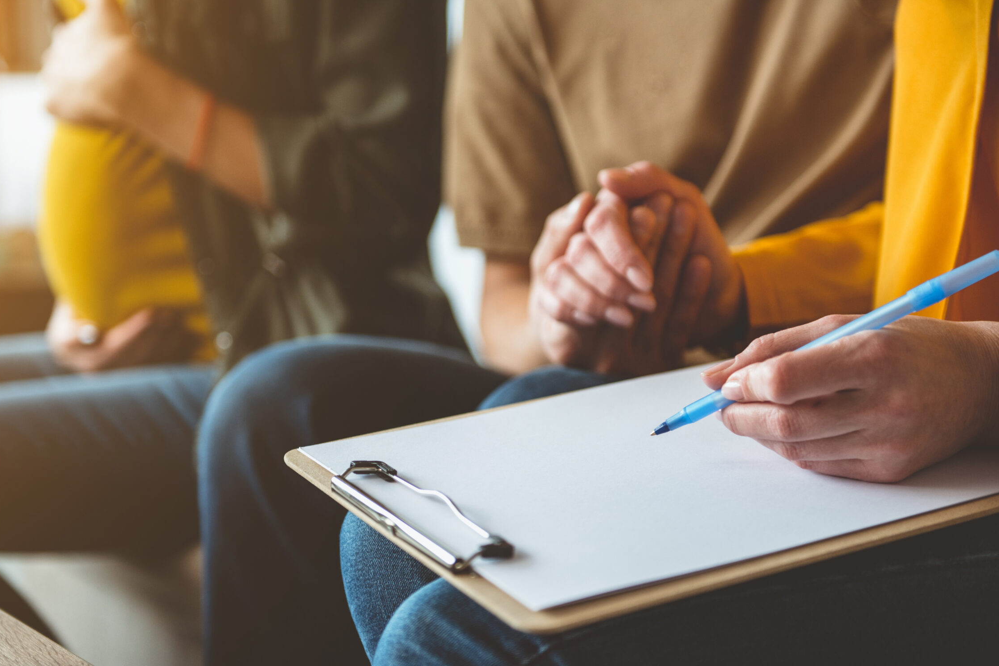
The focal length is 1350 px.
- the blue ballpoint pen at <864, 322> depth from viewpoint: 41 centimetres
- camera range to the orange bracelet at <201, 134>: 89 centimetres
- the orange bracelet at <201, 134>–the blue ballpoint pen at <864, 322> distance: 58 centimetres
